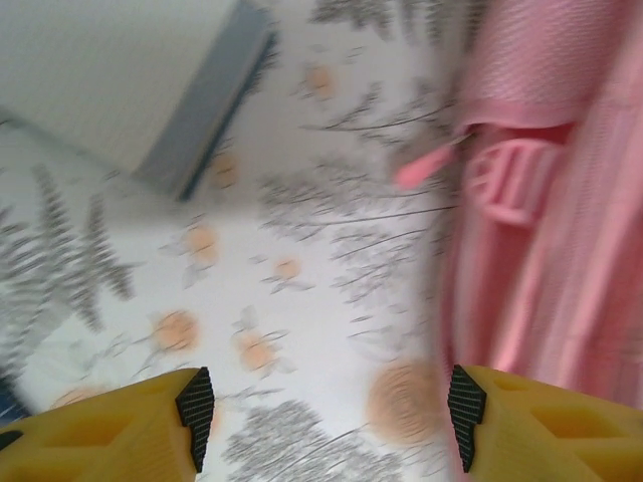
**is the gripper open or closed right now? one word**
open

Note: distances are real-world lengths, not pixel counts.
**Distance between the point at (375, 39) and the point at (274, 424) please**
19.2 cm

**Does the student bag @ (563, 201) fall at a range of less than 9 cm from the camera? Yes or no?**
no

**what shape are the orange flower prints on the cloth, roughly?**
roughly round

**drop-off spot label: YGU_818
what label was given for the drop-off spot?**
the drop-off spot is labelled YGU_818.

**Measure the straight-line distance from the point at (555, 290) to the point at (402, 231).**
7.3 cm

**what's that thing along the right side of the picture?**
a pink zippered fabric bag or pouch

**Between the point at (322, 115) and the student bag @ (563, 201), how far is it?**
11.0 cm

